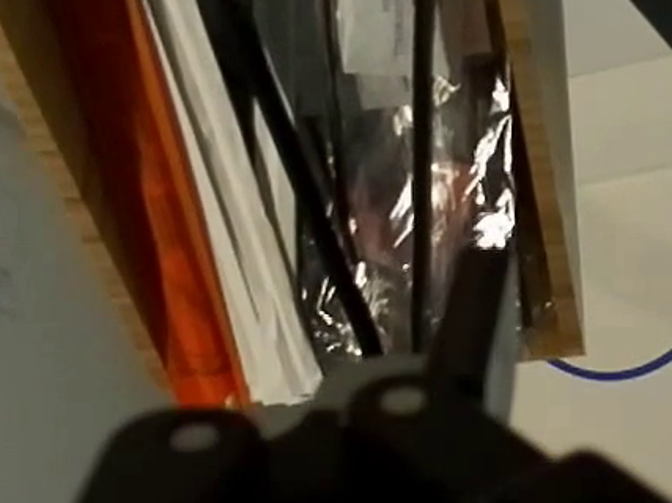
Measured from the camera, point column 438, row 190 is 16.6 in away.
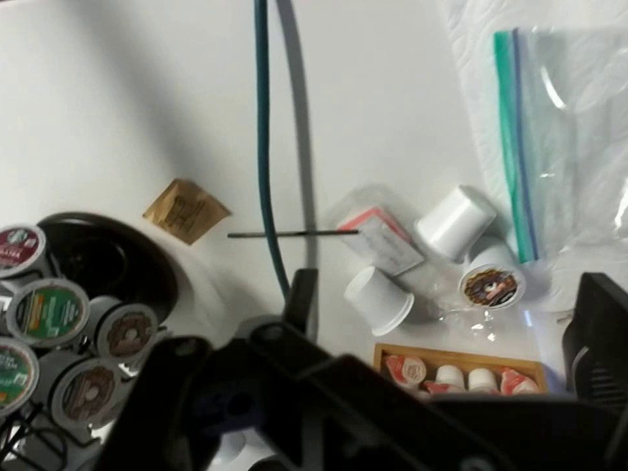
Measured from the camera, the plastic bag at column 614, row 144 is 12.7 in away.
